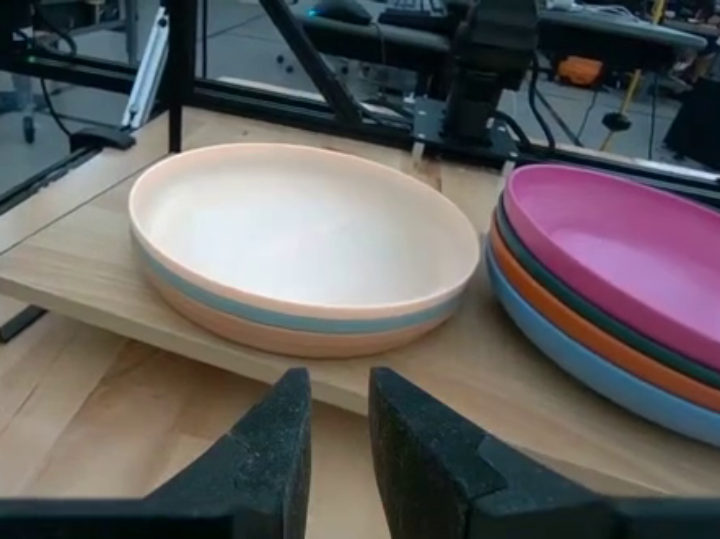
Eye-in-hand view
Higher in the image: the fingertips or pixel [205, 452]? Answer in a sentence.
The fingertips are higher in the image.
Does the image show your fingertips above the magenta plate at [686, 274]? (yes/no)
No.
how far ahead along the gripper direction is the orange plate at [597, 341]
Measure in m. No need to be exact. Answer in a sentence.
Projected onto the approach axis, the distance from the fingertips to the orange plate at [597, 341] comes to 0.10 m.
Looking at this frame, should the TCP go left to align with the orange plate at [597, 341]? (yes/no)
no
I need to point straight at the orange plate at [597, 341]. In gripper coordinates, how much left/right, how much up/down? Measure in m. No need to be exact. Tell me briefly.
Move 0.11 m right and 0.04 m down.
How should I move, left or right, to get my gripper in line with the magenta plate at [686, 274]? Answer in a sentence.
To grasp the magenta plate at [686, 274], the jaws have to slide right.
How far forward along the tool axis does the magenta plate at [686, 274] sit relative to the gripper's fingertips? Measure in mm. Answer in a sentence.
The magenta plate at [686, 274] lies ahead of the gripper tips, along the gripper axis, by 196 mm.
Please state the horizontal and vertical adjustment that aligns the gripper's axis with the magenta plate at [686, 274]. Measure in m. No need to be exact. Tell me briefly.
Move 0.22 m right and 0.04 m down.
